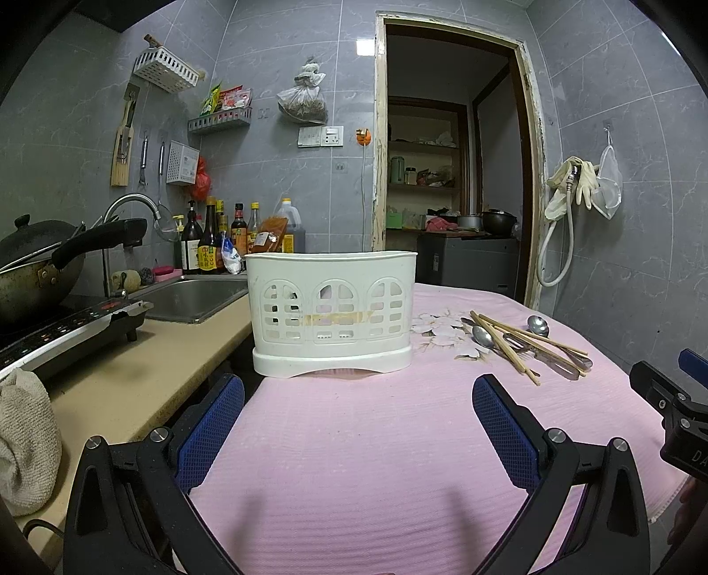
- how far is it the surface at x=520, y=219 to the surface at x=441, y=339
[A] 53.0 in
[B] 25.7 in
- [A] 53.0 in
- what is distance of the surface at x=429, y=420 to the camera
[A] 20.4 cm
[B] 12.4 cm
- [A] 20.4 cm
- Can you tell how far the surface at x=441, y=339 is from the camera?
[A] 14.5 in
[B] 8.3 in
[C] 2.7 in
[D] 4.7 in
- [A] 14.5 in
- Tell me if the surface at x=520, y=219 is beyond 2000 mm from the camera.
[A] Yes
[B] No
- [B] No
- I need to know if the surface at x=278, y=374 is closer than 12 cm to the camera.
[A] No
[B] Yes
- [A] No
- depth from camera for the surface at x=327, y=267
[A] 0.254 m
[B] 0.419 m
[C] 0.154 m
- [A] 0.254 m
